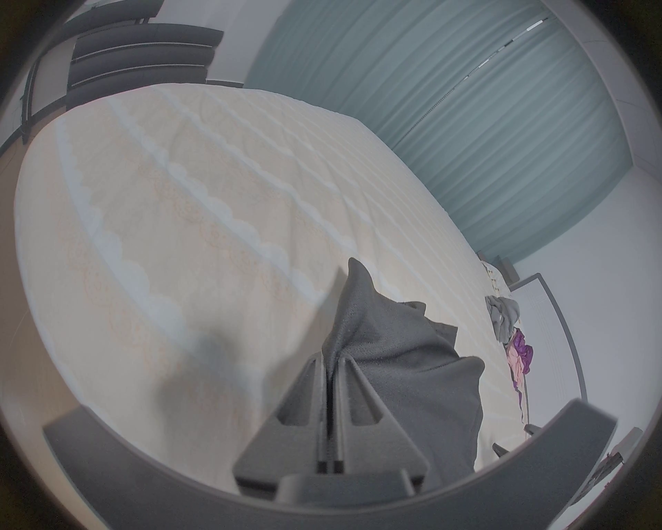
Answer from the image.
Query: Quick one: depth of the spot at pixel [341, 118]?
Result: ~26.9 inches
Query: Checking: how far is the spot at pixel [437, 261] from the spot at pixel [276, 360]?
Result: ~15.8 inches
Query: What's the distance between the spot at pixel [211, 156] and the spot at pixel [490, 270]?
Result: ~69.5 inches
